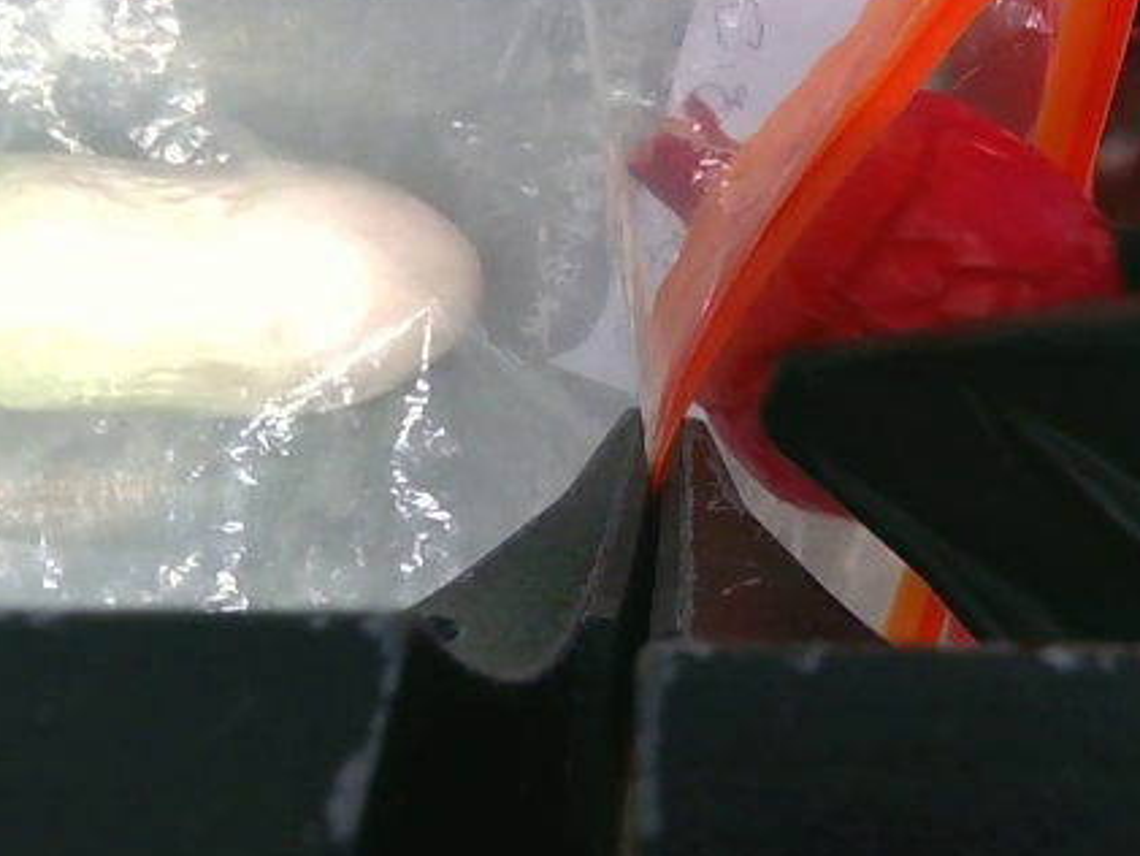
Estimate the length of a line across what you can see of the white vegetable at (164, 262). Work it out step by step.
Real span: about 6.1 cm
Opposite edges: (159, 407), (168, 166)
Apparent span = sqrt((168 - 159)^2 + (407 - 166)^2) = 241 px
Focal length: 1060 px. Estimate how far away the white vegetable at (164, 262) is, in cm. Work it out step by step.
Depth = focal length * real span / apparent span = 1060 * 6.1 / 241 = 26.8 cm
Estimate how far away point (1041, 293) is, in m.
0.145
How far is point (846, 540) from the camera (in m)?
0.330
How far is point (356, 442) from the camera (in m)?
0.283
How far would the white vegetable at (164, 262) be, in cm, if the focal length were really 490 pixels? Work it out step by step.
Depth = focal length * real span / apparent span = 490 * 6.1 / 241 = 12.4 cm
